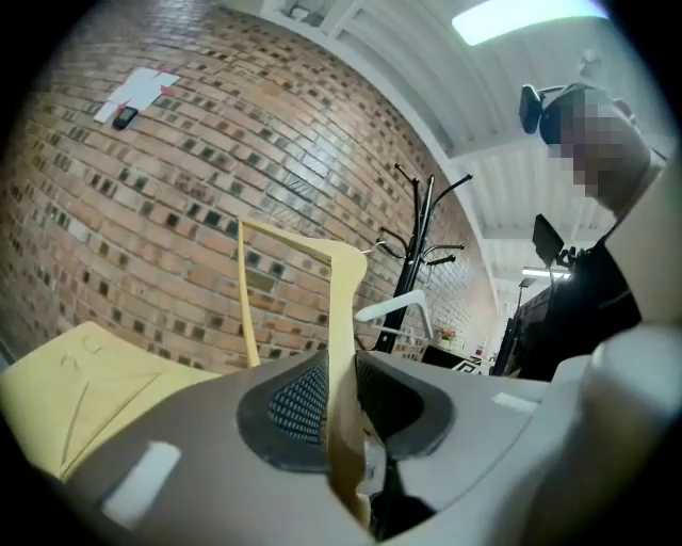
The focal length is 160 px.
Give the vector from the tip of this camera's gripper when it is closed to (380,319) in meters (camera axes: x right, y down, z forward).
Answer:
(0.214, 0.199, 0.726)

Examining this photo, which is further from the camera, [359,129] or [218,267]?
[359,129]

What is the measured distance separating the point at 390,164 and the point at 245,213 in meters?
0.80

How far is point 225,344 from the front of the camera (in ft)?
1.50

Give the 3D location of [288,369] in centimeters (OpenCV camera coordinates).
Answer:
(-2.9, 5.5, 8.2)

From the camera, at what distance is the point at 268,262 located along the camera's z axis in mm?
522

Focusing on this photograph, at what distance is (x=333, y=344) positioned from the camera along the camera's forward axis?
0.380 ft

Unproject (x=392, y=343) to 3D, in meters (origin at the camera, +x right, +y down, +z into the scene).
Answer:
(0.161, 0.217, 0.453)

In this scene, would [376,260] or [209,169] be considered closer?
[209,169]

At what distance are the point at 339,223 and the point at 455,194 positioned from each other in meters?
1.43

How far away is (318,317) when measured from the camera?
2.100ft

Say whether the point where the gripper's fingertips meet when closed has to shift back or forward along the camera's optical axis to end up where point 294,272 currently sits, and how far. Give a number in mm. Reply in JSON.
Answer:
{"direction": "forward", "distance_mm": 465}

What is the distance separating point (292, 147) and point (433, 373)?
73.4 cm

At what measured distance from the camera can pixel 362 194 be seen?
27.75 inches

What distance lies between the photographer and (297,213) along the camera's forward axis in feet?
1.84

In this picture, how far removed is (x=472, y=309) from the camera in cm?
191.9

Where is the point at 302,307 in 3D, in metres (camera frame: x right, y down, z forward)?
(-0.145, 0.135, 0.601)

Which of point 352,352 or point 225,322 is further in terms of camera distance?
point 225,322

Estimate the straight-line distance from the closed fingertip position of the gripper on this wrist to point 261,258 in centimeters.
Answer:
49.4

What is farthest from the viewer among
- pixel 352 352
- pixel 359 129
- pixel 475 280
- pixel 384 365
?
pixel 475 280

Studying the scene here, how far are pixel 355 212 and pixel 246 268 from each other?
49.8 cm

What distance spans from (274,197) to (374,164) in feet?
1.80

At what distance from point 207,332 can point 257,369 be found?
0.54 m

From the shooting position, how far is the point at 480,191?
1.53m

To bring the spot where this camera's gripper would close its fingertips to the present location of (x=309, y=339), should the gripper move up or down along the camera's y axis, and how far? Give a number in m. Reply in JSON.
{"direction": "down", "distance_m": 0.223}

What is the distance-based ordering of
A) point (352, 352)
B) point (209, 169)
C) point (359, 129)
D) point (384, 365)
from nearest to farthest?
point (384, 365) < point (352, 352) < point (209, 169) < point (359, 129)

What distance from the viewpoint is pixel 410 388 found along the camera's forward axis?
0.06 metres
